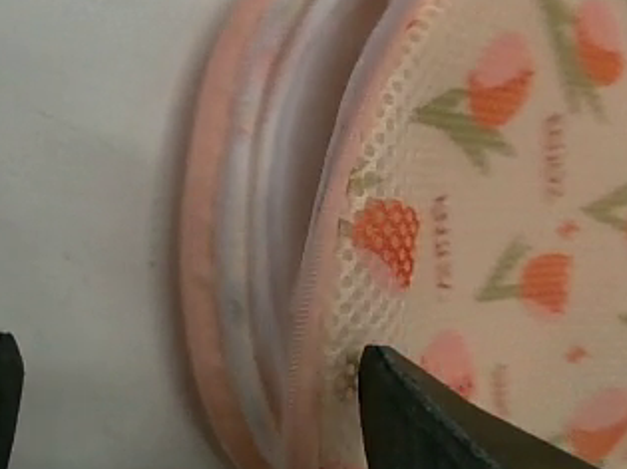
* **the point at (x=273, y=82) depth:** 6.9 inches.
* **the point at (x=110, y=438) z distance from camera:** 6.8 inches.
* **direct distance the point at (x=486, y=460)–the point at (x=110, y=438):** 4.2 inches.
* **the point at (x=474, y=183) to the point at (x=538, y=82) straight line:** 1.3 inches.
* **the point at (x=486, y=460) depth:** 3.6 inches.
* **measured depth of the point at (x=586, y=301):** 8.7 inches.
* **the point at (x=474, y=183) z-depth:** 7.3 inches.
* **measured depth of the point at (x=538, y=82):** 7.8 inches.
